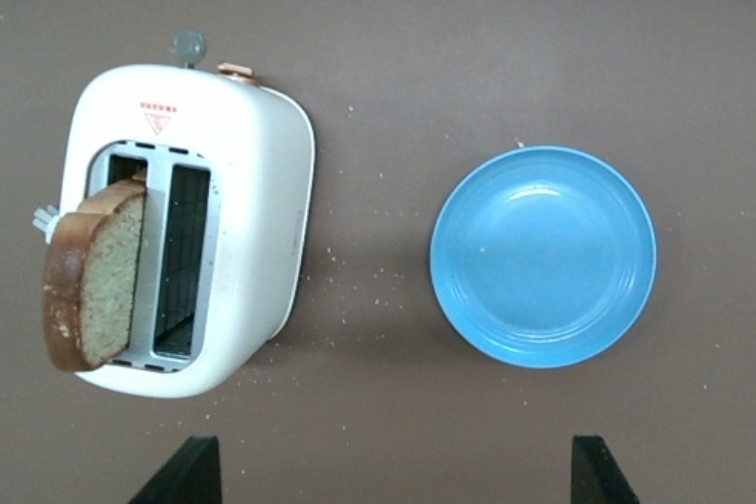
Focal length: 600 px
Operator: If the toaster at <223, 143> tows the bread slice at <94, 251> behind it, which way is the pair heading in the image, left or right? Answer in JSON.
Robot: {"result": "right"}
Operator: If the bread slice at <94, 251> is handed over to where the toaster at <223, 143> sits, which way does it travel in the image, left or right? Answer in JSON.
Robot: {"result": "right"}
